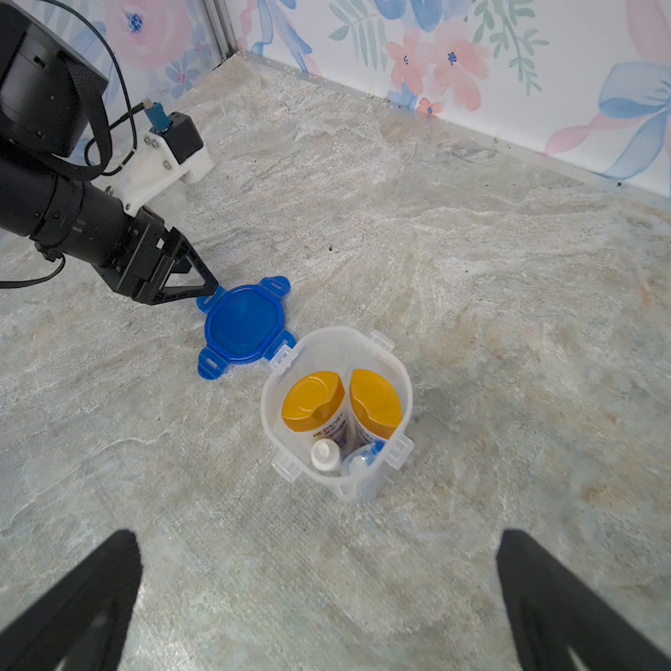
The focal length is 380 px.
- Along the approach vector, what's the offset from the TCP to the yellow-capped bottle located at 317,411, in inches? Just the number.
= 4.7
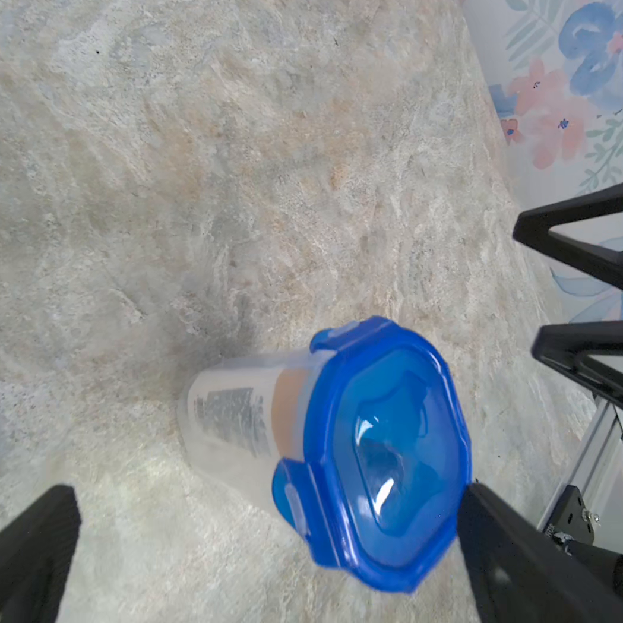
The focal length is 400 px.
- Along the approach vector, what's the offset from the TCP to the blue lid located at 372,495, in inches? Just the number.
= 1.2
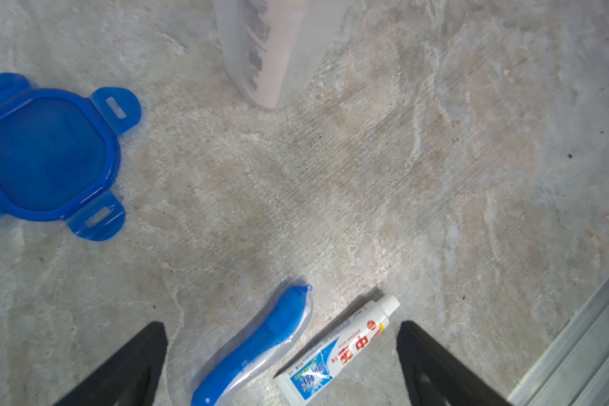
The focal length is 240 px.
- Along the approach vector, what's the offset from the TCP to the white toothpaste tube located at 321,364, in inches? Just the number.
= 1.6
